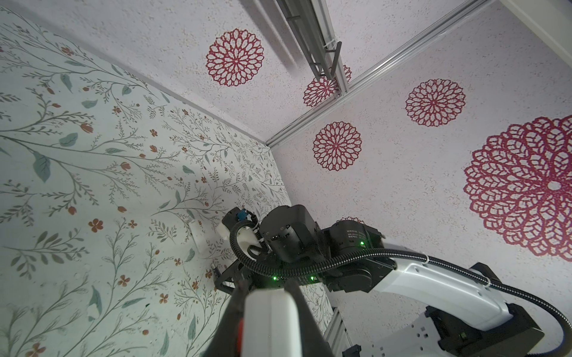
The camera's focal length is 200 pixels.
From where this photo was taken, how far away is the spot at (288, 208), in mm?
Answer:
Its depth is about 289 millimetres.
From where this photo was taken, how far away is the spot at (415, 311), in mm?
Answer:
Its depth is about 690 millimetres.
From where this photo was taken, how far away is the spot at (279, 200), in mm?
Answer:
Its depth is about 800 millimetres.
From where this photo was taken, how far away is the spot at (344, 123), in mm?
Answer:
Its depth is about 871 millimetres.
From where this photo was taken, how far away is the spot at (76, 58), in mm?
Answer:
Its depth is about 353 millimetres.
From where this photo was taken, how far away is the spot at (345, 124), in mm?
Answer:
Its depth is about 868 millimetres.
